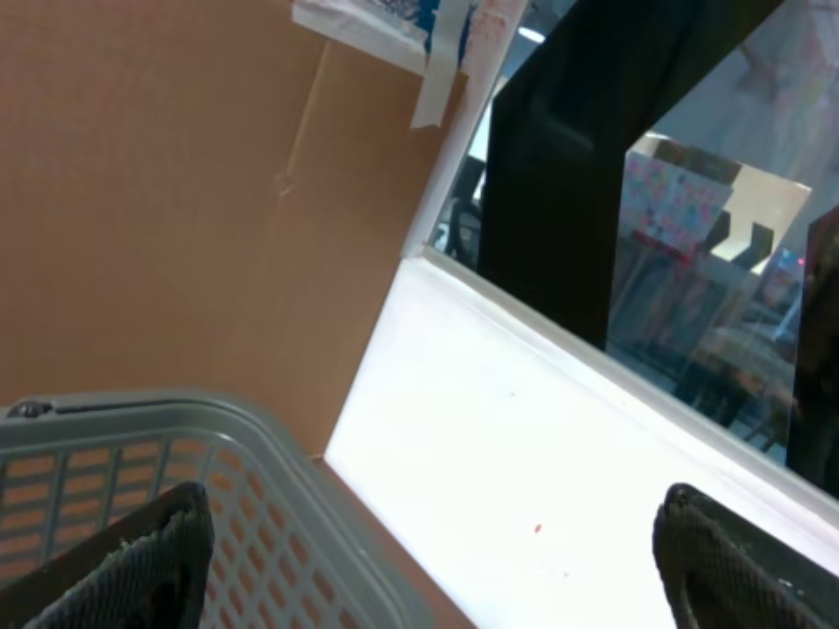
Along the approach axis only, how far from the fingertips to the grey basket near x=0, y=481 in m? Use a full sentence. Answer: Depth-wise, along the approach, the grey basket lies in front of the fingers by 0.213 m.
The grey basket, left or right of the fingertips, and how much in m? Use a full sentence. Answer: To line the gripper up with the grey basket, it needs to move 0.283 m to the left.
